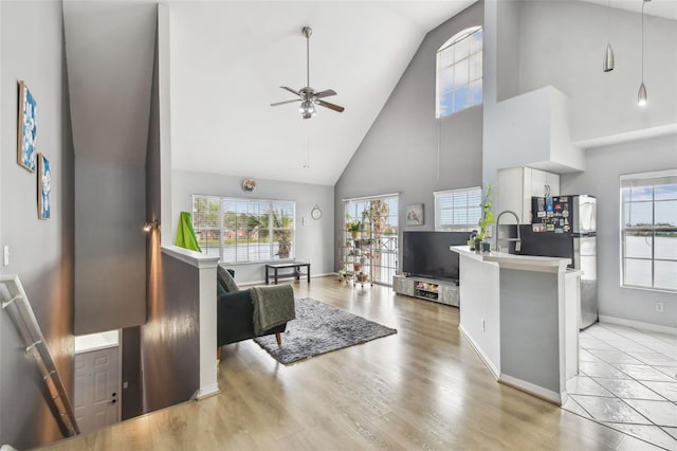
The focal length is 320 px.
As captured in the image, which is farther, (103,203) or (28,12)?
(103,203)

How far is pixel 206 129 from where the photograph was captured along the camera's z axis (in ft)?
20.0

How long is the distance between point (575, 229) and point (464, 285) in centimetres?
168

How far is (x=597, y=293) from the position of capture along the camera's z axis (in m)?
4.62

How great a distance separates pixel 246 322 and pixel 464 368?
2.23 m

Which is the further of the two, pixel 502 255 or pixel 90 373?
pixel 90 373

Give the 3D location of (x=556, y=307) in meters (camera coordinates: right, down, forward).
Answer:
(1.71, 0.64, 2.48)

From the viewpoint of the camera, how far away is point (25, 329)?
215 centimetres

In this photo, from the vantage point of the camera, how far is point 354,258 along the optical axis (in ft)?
24.9

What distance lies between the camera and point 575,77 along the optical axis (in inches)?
179

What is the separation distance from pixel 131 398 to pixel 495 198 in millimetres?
7739

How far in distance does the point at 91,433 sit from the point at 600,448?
3.29 metres

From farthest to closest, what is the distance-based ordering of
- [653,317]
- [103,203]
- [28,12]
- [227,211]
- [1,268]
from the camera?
1. [227,211]
2. [103,203]
3. [653,317]
4. [28,12]
5. [1,268]

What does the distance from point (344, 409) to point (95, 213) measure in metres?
5.60

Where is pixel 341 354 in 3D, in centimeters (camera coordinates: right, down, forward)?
(3, 140, 345)

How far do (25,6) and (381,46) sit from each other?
5.10m

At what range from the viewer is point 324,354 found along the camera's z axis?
3.44 m

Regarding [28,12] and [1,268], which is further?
[28,12]

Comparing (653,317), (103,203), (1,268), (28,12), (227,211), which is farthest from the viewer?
(227,211)

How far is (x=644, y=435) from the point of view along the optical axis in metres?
2.10

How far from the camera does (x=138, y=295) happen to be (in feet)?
19.3

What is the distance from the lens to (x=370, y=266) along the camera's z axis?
7426mm

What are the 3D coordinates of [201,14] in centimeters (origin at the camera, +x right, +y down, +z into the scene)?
(-186, -287, 431)
